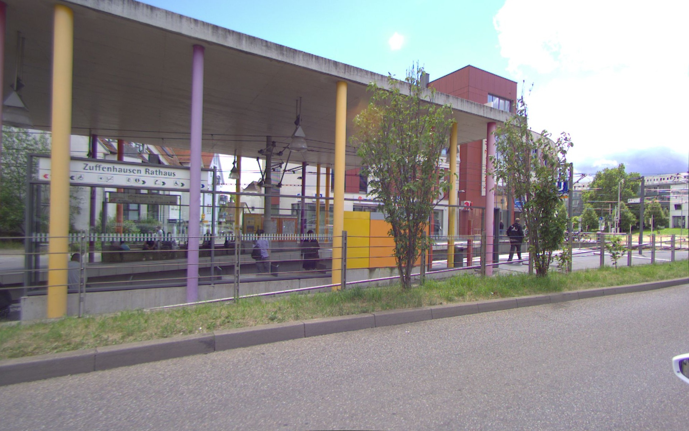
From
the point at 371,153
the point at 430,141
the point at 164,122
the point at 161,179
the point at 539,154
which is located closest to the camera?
the point at 430,141

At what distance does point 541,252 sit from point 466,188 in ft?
90.1

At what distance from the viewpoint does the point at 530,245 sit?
8.43 metres

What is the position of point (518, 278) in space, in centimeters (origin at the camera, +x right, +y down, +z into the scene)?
(374, 126, 773)

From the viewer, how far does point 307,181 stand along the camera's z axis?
27.5 meters

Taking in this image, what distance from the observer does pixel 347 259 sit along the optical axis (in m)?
9.83

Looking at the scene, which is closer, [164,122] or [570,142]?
[570,142]

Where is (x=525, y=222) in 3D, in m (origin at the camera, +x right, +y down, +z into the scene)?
(4.24, 0.10, 8.40)

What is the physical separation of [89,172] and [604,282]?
37.5ft

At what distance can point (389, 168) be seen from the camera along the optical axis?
6808mm

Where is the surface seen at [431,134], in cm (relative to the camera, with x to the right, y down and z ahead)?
(137, -131, 578)

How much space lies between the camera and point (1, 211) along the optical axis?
26061 millimetres

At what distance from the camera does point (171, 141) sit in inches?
721

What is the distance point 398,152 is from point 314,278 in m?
4.63

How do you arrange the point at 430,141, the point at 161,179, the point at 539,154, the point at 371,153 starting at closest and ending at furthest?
the point at 430,141 < the point at 371,153 < the point at 161,179 < the point at 539,154

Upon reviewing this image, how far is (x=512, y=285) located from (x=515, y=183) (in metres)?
2.63

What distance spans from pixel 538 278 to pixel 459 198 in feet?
93.3

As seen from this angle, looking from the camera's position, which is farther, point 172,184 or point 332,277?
point 332,277

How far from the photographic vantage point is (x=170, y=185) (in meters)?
7.77

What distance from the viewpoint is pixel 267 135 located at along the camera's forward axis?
581 inches

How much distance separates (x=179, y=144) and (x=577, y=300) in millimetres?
18756

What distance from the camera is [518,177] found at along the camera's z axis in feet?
30.0
